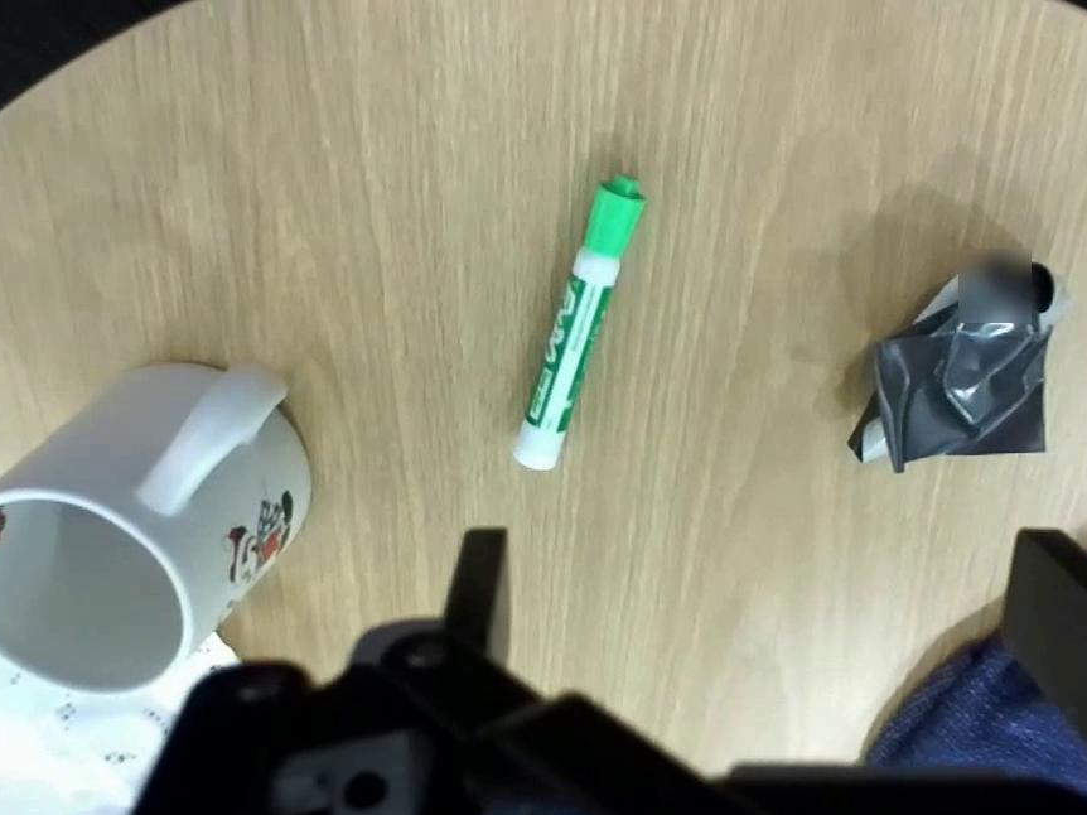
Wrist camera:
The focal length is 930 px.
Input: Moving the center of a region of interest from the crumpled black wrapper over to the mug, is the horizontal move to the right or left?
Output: left
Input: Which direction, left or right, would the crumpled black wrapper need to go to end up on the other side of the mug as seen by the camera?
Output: left
